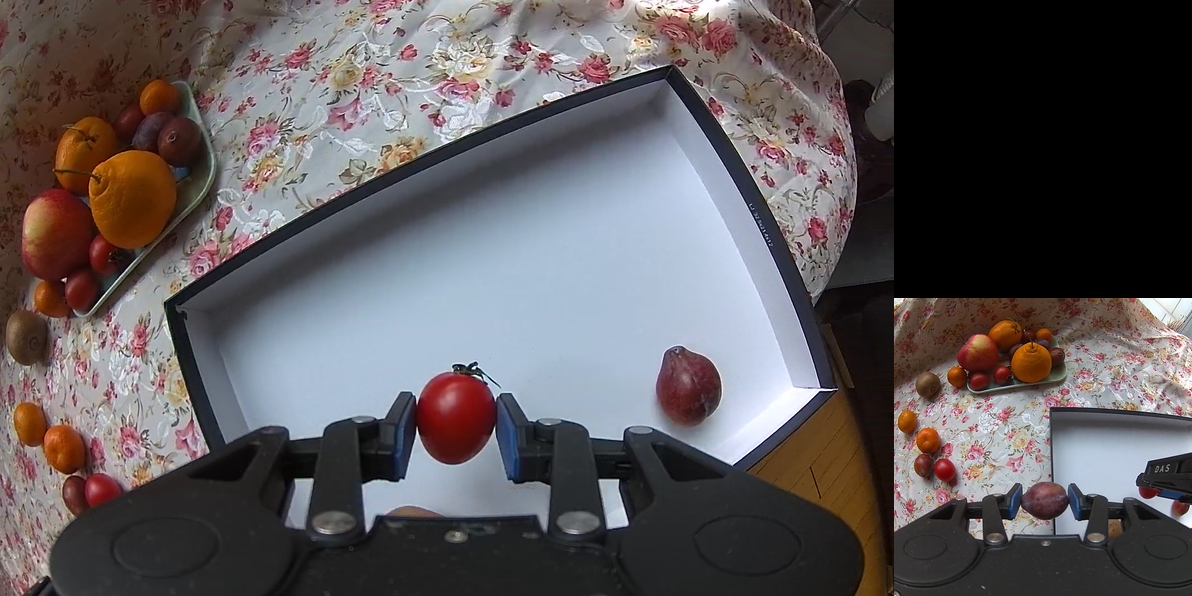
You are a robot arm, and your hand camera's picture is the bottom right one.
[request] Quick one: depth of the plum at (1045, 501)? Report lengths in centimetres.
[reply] 11.4 centimetres
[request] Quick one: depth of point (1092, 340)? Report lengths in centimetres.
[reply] 34.3 centimetres
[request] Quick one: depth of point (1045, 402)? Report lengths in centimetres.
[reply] 28.4 centimetres
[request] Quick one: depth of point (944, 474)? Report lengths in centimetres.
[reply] 22.0 centimetres
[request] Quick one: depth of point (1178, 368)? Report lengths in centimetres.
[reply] 32.1 centimetres
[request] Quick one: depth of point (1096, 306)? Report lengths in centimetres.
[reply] 28.3 centimetres
